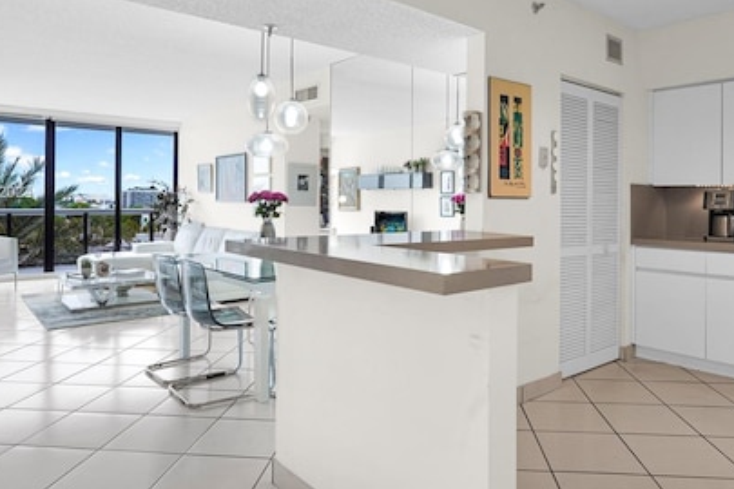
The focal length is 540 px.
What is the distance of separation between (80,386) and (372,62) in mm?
3590

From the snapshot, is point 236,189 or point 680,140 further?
point 236,189

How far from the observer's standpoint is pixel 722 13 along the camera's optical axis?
12.4ft

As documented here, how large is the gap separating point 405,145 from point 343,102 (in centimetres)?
84

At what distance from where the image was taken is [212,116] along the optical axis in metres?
8.38

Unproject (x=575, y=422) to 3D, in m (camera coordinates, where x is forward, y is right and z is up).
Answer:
(3.17, 1.20, -1.01)

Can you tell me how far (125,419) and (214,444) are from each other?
68 cm

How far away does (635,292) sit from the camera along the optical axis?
431 cm

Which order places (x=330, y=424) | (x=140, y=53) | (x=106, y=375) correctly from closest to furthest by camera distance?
1. (x=330, y=424)
2. (x=106, y=375)
3. (x=140, y=53)

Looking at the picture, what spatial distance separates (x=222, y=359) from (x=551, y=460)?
2655 mm

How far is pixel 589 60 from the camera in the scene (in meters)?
3.82

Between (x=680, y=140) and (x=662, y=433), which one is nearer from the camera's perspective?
(x=662, y=433)

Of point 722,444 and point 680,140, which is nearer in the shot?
point 722,444

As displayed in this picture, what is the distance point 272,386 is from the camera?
3.65 metres

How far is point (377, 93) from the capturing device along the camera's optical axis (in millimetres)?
5629

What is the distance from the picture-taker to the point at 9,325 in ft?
18.1

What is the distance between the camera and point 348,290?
82.7 inches

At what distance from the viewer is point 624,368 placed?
4142mm

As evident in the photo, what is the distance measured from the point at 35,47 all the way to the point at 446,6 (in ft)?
13.3

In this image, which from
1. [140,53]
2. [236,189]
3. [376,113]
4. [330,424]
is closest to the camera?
[330,424]

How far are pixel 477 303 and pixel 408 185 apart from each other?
429 cm

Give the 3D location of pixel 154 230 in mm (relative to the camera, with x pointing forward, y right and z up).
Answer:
(9627, -3732, 274)

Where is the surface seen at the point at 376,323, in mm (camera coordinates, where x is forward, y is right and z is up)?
(1992, 35, -279)
